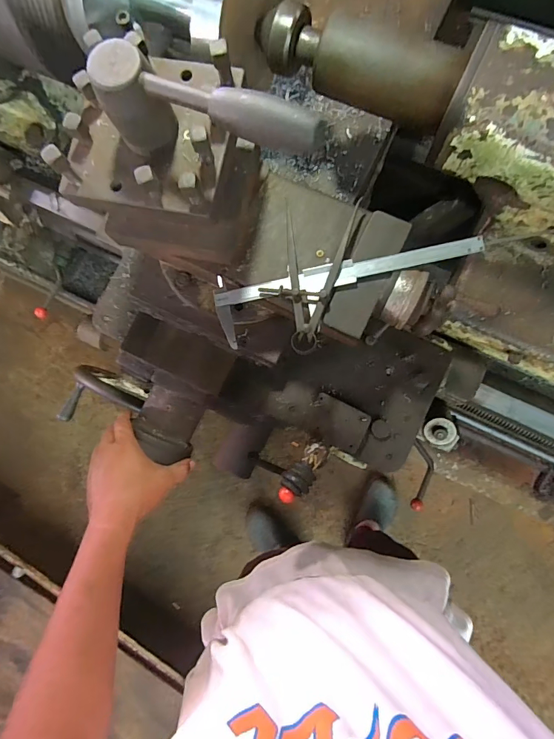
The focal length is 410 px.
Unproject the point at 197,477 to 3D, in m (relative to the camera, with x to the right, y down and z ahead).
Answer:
(-0.308, 0.419, 1.604)

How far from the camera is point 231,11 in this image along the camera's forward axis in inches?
14.54

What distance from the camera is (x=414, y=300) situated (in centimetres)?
42.7

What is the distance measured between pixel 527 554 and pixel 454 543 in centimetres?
22.8

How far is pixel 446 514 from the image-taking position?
135.7cm

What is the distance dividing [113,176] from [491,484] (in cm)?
127.2

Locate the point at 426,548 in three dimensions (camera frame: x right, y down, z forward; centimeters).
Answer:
(49.1, 58.8, 135.2)

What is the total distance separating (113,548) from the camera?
17.62 inches

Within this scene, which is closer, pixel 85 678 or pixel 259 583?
pixel 85 678

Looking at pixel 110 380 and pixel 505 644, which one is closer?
pixel 110 380

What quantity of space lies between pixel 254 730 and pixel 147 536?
145.3 cm

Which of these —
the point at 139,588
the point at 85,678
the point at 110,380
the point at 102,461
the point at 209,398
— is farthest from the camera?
the point at 139,588

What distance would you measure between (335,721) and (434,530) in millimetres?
1234

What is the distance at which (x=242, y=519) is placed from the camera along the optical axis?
1471mm

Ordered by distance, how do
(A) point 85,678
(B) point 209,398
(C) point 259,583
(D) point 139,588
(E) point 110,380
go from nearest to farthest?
(A) point 85,678 < (B) point 209,398 < (C) point 259,583 < (E) point 110,380 < (D) point 139,588

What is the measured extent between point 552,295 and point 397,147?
0.41m

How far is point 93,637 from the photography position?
1.346 feet

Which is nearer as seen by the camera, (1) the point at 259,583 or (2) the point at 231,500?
(1) the point at 259,583

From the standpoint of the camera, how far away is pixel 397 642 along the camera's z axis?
13.91 inches

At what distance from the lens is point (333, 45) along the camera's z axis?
0.38 metres

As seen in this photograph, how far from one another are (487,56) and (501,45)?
17 millimetres

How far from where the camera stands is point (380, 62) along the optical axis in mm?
374

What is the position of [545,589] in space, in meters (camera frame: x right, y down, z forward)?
(0.867, 0.710, 1.329)
